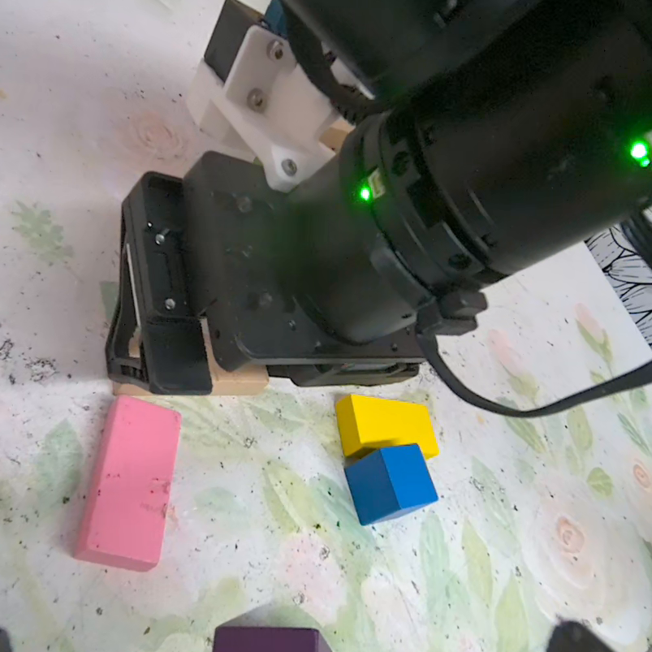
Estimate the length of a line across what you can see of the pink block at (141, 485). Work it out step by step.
Actual span ≈ 3.0 cm
Edges: (92, 475), (169, 491)
Span in pixels = sqrt((169 - 92)^2 + (491 - 475)^2) = 79 px
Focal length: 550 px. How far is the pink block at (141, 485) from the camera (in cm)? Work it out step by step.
Distance = focal length * actual span / span in pixels = 550 * 3.0 / 79 = 20.9 cm
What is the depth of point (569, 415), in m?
0.46
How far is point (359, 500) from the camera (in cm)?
28.4
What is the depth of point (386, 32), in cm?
10.6
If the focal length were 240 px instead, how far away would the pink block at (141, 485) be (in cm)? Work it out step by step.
Distance = focal length * actual span / span in pixels = 240 * 3.0 / 79 = 9.1 cm
